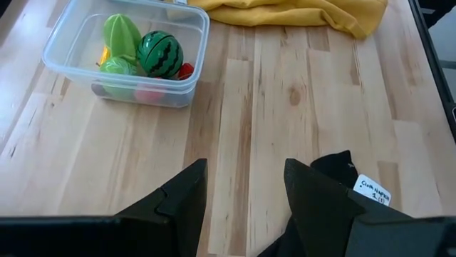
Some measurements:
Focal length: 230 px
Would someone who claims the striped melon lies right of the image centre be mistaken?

yes

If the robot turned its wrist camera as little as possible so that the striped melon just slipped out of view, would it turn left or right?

right

